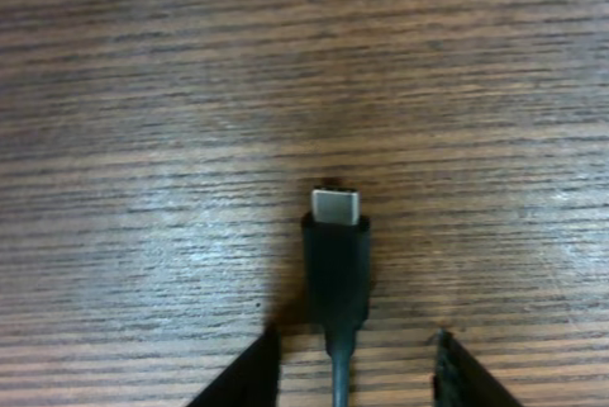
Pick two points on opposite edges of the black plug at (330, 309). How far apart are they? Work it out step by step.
Actual size ≈ 1.2 cm
Edges: (309, 310), (368, 308)
Apparent size = sqrt((368 - 309)^2 + (310 - 308)^2) = 59 px
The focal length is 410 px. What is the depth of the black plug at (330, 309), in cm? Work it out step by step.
Distance = focal length * actual size / apparent size = 410 * 1.2 / 59 = 8.3 cm
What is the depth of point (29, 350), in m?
0.098
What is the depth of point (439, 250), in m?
0.081
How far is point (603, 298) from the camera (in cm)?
8.7
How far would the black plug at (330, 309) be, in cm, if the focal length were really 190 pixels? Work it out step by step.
Distance = focal length * actual size / apparent size = 190 * 1.2 / 59 = 3.9 cm
